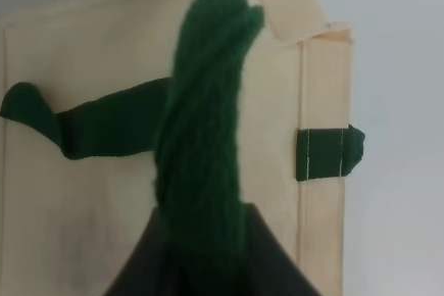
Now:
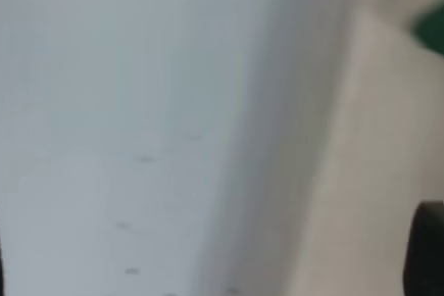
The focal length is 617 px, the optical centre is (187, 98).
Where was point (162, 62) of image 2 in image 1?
out of view
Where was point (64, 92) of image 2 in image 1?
out of view
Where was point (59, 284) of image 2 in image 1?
out of view
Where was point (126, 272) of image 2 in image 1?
out of view
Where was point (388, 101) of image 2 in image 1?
[54, 171]
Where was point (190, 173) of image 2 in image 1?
out of view
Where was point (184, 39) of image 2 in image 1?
out of view
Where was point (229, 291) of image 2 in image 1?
out of view
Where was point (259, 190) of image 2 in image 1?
out of view
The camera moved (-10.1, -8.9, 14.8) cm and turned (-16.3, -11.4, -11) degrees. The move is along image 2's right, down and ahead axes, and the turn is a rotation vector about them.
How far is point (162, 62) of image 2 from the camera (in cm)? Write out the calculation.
Match in image 1: out of view, so can't triangulate
Depth by eye ≈ 31.6 cm
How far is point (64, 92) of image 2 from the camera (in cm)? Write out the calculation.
Match in image 1: out of view, so can't triangulate
Depth by eye ≈ 32.0 cm
